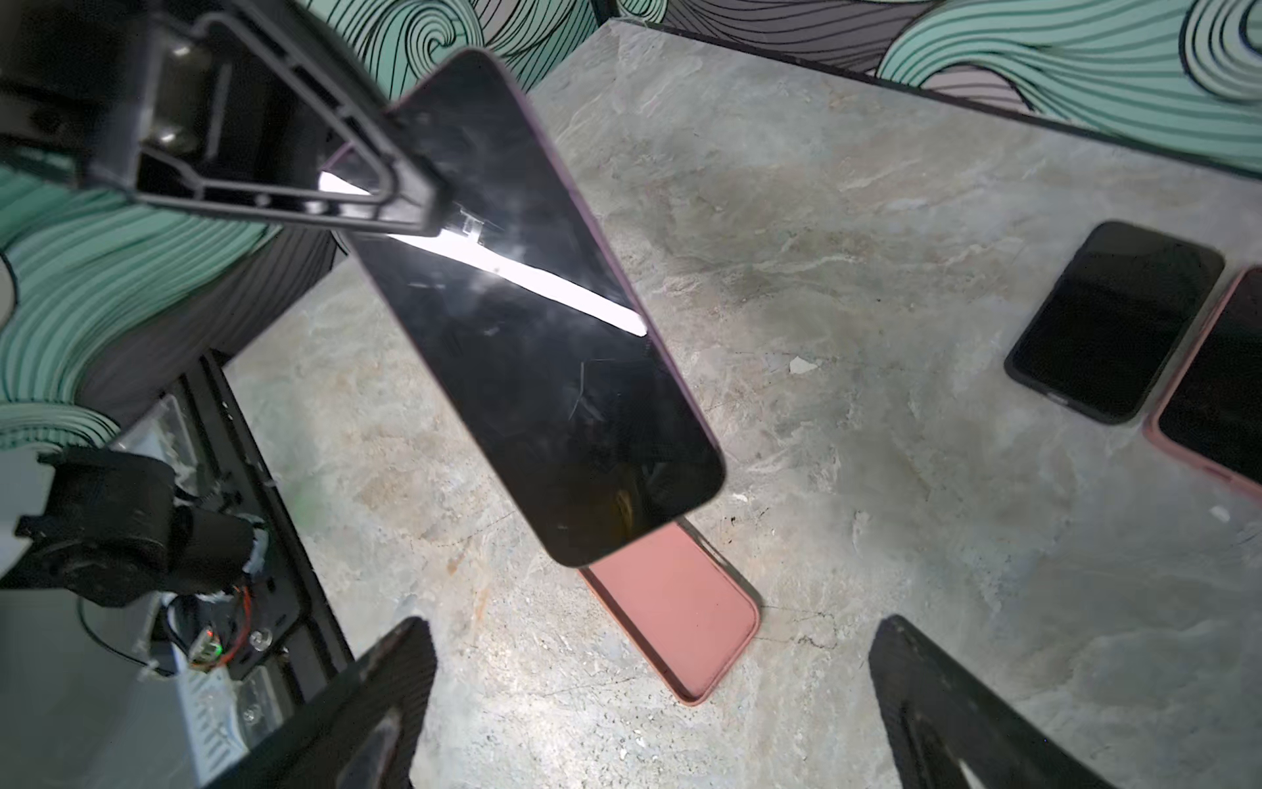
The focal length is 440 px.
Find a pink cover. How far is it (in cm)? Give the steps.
Position in the image: (663, 587)
Edge pixels: (633, 642), (723, 570)
Size in the image = √((723 − 633)² + (642 − 570)²) = 115 px
Real size ≈ 7.6 cm
Depth = focal length × real size ÷ size in the image = 440 × 7.6 ÷ 115 = 29.1 cm
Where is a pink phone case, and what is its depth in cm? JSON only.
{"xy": [1154, 434], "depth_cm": 27.4}
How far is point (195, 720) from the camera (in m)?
0.357
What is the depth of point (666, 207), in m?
0.478
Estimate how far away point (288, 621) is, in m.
0.366
